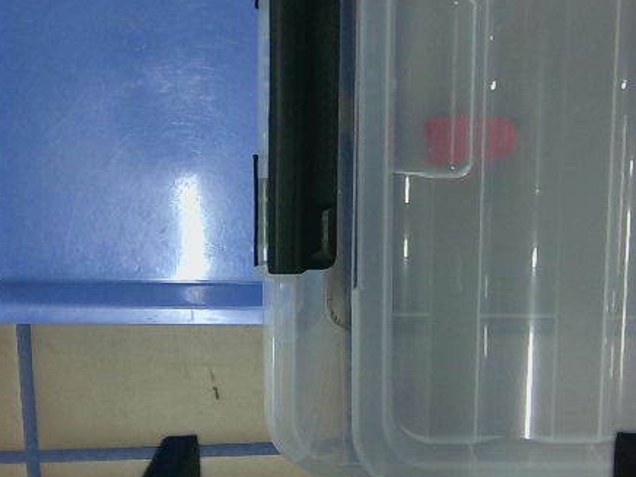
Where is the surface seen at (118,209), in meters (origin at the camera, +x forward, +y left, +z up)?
(0.492, 0.142, 0.021)

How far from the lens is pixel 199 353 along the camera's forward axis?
1.669ft

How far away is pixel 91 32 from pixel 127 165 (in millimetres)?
95

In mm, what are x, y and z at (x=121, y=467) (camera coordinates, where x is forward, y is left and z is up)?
(526, 146, -170)

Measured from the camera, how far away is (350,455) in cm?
33.3

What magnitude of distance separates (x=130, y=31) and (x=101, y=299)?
0.620ft

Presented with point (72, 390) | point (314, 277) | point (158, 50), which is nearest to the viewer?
point (314, 277)

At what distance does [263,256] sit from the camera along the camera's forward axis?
31.8 centimetres

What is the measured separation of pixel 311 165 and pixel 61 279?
0.269 meters

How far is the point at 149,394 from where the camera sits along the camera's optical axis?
51.6cm

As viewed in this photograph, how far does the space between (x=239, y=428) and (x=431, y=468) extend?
0.227 metres

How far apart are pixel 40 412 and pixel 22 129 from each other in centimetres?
20.8

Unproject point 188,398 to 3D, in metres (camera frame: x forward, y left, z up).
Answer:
(0.515, 0.095, -0.118)

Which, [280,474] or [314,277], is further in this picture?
[280,474]

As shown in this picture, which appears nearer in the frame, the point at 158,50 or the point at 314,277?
the point at 314,277

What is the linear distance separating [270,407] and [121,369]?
0.723ft

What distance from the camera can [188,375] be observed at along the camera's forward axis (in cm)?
51.2

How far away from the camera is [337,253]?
34.0 cm

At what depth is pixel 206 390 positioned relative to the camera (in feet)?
1.684

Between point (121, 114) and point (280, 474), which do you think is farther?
point (280, 474)

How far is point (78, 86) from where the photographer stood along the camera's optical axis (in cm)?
47.9

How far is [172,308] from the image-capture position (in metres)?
0.483

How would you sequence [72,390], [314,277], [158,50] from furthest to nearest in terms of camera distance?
1. [72,390]
2. [158,50]
3. [314,277]
